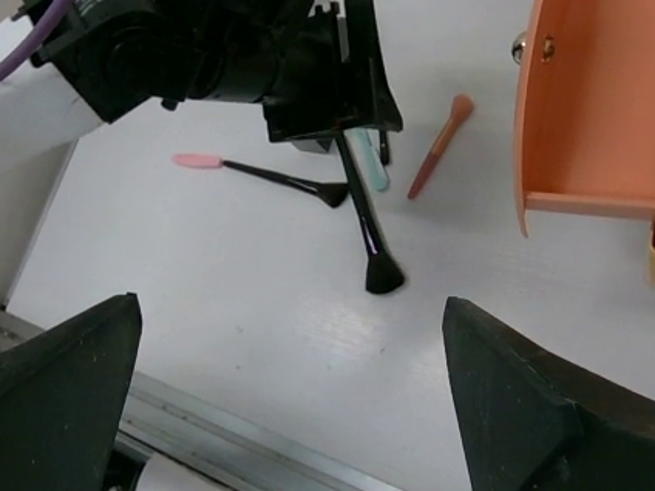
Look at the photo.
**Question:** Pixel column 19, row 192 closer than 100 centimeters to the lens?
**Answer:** Yes

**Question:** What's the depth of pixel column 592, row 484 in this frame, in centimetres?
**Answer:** It's roughly 7.1 centimeters from the lens.

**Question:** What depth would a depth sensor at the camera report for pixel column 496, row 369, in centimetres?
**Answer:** 10.7 centimeters from the camera.

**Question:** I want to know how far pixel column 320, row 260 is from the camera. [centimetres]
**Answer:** It's 62.9 centimeters away.

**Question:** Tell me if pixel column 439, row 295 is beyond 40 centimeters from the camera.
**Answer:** Yes

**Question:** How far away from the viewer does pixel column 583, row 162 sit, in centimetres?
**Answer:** 35.5 centimeters or so.

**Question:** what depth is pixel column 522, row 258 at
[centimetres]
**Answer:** Maybe 53.8 centimeters.

